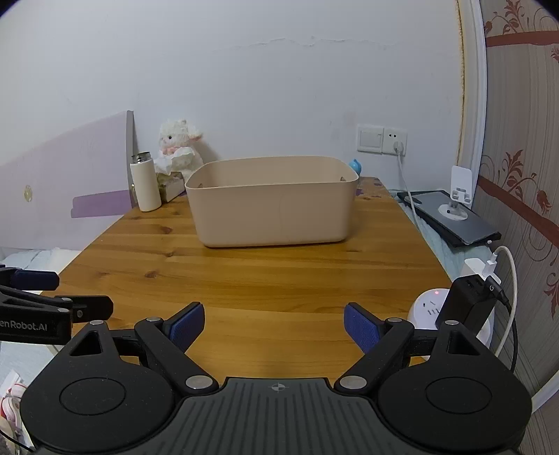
The depth of the white stand at (450, 216) is 61.5cm.
The surface at (250, 68) sits 67.2cm from the camera.
The distance between the lens and the black charger at (464, 308) is 18.4cm.
